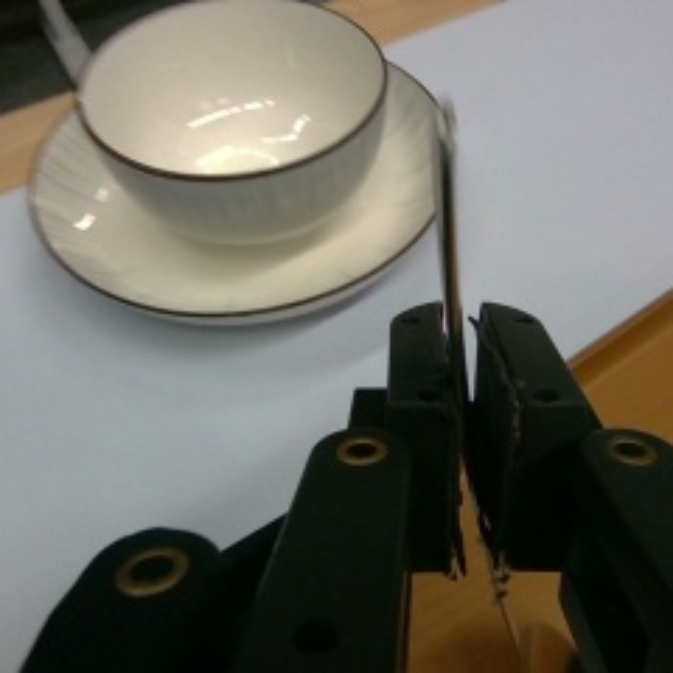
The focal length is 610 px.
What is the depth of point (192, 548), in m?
0.060
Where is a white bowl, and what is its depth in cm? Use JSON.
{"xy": [231, 91], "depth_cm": 26.4}
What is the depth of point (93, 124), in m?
0.216
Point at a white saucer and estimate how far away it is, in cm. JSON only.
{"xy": [192, 281], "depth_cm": 25.1}
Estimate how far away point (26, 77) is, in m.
1.363
